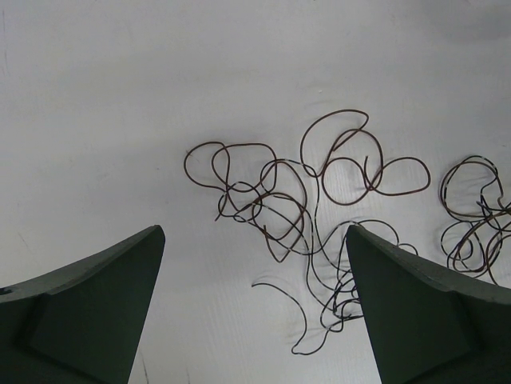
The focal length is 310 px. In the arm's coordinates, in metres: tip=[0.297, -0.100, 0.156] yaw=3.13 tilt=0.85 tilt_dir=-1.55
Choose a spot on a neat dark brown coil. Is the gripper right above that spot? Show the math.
Neat dark brown coil: pixel (299, 239)
Where the gripper would land: (262, 210)
Gap right in the picture: about 0.034 m
Gap up in the picture: about -0.028 m
Picture right, in the arm's axes = (cos(yaw), sin(yaw)) = (cos(3.13), sin(3.13)) = (-1.000, 0.012)
Picture up, in the arm's axes = (-sin(yaw), cos(yaw)) = (-0.012, -1.000)
Move = gap right * picture right + gap up * picture up = 0.034 * (-1.000, 0.012) + (-0.028) * (-0.012, -1.000) = (-0.034, 0.028) m
Goal = tip + move = (0.297, -0.100) + (-0.034, 0.028) = (0.263, -0.072) m
Distance to move = sqrt((-0.034)^2 + 0.028^2) = 0.044 m
Lined up (within 0.02 m)? 0.044 >= 0.02, so no
